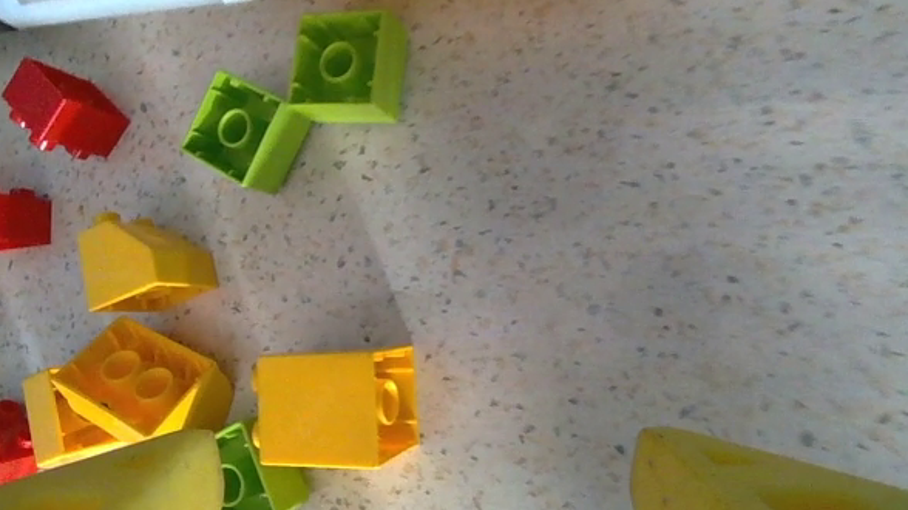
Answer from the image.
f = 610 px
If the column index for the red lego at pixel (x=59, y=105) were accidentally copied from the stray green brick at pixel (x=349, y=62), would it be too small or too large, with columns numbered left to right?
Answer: Too large
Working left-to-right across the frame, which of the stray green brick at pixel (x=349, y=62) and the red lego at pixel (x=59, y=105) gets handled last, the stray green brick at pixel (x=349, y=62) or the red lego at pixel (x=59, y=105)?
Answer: The stray green brick
